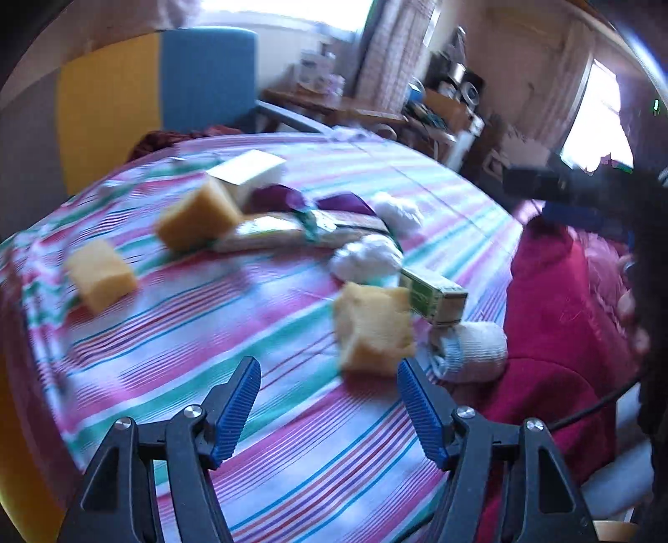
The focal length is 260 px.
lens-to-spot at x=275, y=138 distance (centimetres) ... 46
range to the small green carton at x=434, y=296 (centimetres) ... 19
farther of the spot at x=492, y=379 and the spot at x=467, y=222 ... spot at x=467, y=222
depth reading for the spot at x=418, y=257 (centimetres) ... 31
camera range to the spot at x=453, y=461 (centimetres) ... 6
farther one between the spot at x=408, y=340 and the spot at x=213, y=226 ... spot at x=213, y=226
